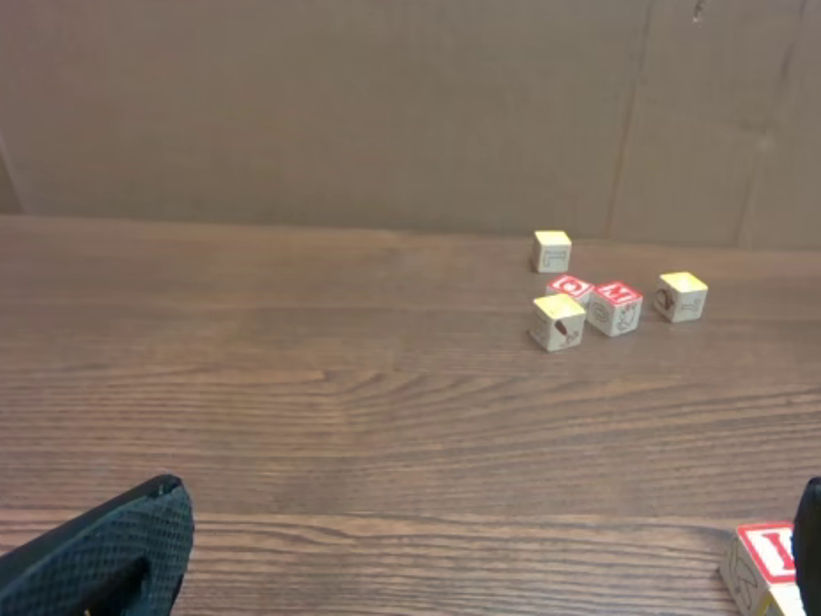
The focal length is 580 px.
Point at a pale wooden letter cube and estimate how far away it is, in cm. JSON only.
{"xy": [560, 314], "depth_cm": 42.5}
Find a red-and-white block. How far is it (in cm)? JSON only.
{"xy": [756, 569], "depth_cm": 25.0}
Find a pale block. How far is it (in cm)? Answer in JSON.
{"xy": [551, 241], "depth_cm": 53.7}
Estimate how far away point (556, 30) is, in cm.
52.9
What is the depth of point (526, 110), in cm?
56.6
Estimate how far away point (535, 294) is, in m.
0.513
